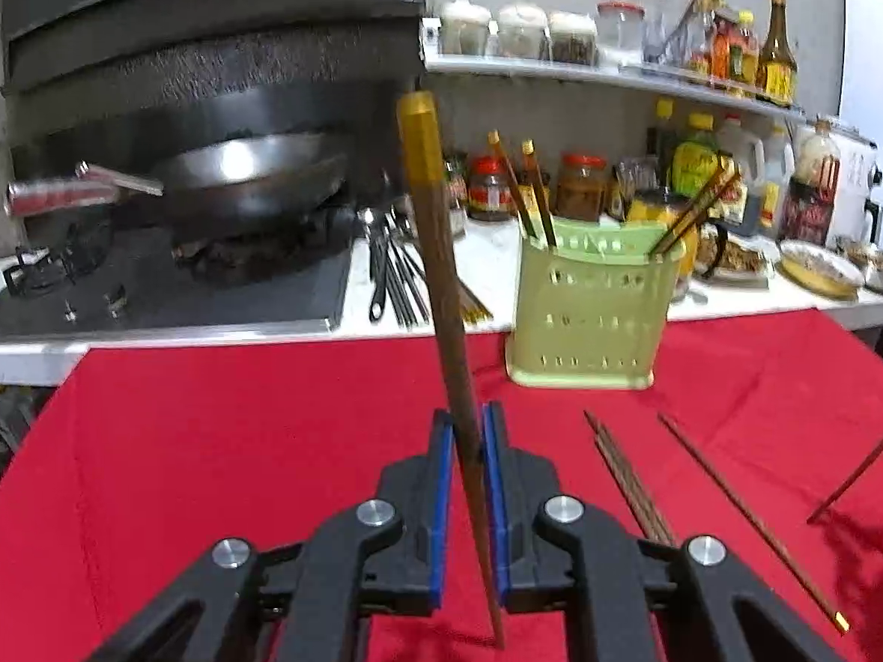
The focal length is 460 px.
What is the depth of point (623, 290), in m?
0.358
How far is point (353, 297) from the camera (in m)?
0.549
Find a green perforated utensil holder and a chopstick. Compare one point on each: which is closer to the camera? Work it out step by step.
Green perforated utensil holder: pixel (595, 299), depth: about 36.4 cm
Chopstick: pixel (790, 563), depth: about 21.9 cm
Comparison: 21.9 < 36.4
Closer to the camera: chopstick
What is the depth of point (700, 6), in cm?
64.1
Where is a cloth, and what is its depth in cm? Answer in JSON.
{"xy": [153, 455], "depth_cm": 29.4}
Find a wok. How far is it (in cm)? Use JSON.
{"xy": [237, 185], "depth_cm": 45.0}
